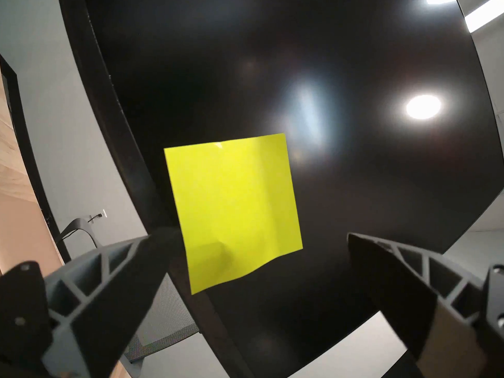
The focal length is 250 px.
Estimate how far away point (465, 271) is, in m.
0.07
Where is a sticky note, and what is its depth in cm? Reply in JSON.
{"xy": [232, 187], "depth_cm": 13.7}
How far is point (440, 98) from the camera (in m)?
0.21
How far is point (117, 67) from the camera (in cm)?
12.5
